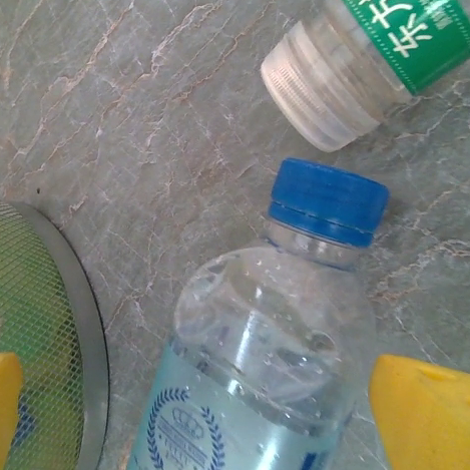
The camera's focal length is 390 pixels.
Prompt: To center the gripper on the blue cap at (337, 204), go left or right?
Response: right

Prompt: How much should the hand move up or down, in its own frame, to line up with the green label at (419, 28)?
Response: 7.4 cm up

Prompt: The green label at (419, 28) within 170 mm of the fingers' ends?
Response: yes

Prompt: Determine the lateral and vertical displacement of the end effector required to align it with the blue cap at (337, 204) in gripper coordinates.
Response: 3.7 cm right, 3.2 cm up

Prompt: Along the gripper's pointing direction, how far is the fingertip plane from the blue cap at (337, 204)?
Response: about 2.7 cm

